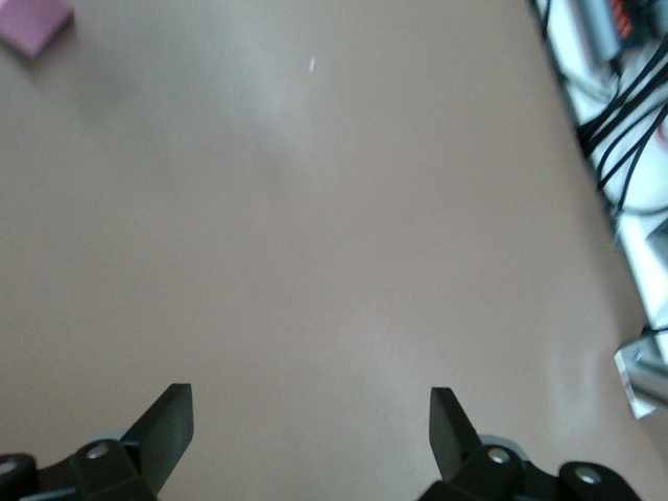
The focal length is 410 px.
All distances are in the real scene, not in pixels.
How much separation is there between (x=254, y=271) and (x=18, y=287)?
0.23 meters

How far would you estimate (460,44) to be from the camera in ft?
1.38

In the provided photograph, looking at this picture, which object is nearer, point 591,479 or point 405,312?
point 591,479

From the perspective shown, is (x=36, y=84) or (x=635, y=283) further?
(x=635, y=283)

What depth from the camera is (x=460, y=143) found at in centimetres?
42.5

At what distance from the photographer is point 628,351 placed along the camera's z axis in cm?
44.7

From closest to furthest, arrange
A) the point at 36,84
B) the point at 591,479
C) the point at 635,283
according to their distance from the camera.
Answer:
the point at 591,479, the point at 36,84, the point at 635,283

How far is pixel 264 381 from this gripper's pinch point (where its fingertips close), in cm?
26.9

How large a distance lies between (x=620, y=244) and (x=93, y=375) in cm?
57.5

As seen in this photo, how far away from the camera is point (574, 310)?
1.451 feet

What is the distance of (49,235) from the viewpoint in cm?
39.4

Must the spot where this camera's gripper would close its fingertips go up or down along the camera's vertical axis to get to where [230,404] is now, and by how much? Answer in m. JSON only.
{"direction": "down", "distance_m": 0.092}

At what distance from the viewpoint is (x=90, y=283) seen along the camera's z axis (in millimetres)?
399

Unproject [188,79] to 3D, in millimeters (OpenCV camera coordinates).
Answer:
(-148, -174, 399)

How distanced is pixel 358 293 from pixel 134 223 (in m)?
0.24

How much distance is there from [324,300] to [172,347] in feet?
0.53

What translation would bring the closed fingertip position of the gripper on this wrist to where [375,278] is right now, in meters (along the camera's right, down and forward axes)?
(0.050, -0.038, 0.258)

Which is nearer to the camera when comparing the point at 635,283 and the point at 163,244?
the point at 163,244

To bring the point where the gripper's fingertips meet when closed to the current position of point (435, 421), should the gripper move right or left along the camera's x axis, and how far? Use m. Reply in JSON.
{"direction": "right", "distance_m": 0.045}

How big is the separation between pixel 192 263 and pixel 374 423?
25.2cm

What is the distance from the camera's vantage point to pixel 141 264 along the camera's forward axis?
402 millimetres

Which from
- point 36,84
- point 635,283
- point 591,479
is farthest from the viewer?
point 635,283

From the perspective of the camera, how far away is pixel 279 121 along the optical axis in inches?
16.07

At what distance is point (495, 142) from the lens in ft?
1.40

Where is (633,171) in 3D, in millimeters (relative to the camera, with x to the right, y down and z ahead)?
(326, -92, 441)

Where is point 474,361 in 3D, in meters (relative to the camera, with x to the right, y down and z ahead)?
(0.148, 0.115, 0.435)

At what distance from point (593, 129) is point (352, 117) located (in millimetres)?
264
